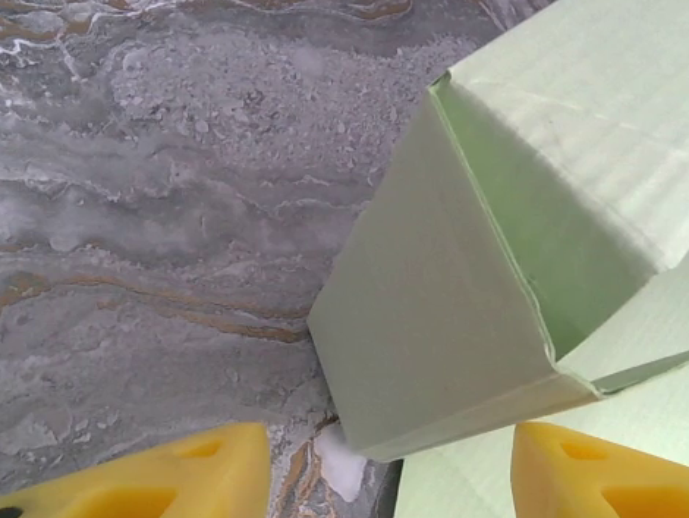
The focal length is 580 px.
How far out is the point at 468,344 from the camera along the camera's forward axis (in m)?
0.09

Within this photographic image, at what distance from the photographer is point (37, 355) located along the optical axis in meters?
0.14

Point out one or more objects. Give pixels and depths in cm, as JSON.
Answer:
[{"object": "small white scrap", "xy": [342, 462], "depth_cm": 15.5}]

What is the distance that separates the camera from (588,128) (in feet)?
0.24

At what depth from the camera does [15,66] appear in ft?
0.52

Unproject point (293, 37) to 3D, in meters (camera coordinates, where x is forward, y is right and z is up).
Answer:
(0.198, -0.017, 0.077)

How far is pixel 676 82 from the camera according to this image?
8.0 cm

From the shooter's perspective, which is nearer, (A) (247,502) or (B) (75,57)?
(A) (247,502)

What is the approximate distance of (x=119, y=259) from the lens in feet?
0.50

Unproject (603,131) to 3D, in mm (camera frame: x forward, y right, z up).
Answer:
(73, 34, 17)

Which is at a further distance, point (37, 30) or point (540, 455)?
point (37, 30)

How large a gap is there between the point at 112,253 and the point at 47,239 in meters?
0.01

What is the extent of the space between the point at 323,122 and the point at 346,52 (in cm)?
3.4

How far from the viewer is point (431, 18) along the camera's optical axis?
0.753 feet

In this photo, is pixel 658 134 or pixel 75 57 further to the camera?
pixel 75 57

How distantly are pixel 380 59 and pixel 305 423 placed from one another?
13.2cm

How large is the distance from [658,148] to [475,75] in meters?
0.03

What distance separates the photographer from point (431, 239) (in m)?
0.09
